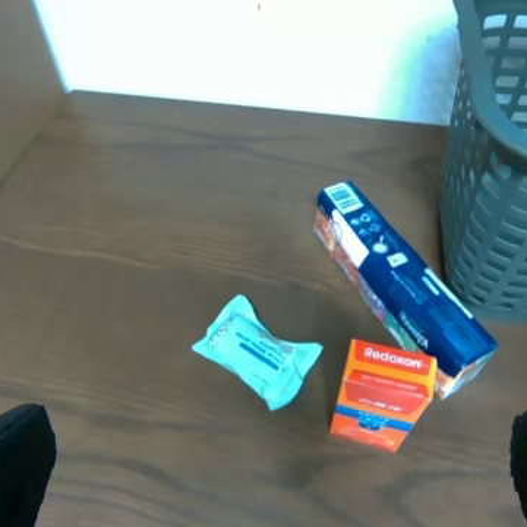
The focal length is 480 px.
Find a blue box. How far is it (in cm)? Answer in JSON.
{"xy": [431, 324], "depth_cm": 47.1}
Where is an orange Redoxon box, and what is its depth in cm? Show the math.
Pixel: (388, 381)
Opposite edges: (342, 386), (426, 406)
Size in the image = √((426 - 342)² + (406 - 386)²) = 86 px
Physical size ≈ 6.6 cm
Distance from the camera = focal length × physical size / size in the image = 480 × 6.6 / 86 = 36.8 cm
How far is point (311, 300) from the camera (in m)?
0.576
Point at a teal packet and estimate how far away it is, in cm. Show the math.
Pixel: (271, 363)
Opposite edges: (217, 316), (301, 382)
Size in the image = √((301 - 217)² + (382 - 316)²) = 107 px
Physical size ≈ 11.9 cm
Distance from the camera = focal length × physical size / size in the image = 480 × 11.9 / 107 = 53.4 cm
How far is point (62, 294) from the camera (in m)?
0.586
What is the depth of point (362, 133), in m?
0.759
